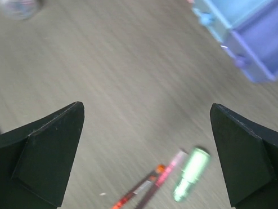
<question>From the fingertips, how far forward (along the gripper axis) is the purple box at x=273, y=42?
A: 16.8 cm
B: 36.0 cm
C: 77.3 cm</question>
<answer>A: 16.8 cm</answer>
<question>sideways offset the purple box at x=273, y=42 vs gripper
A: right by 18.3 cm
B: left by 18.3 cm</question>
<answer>A: right by 18.3 cm</answer>
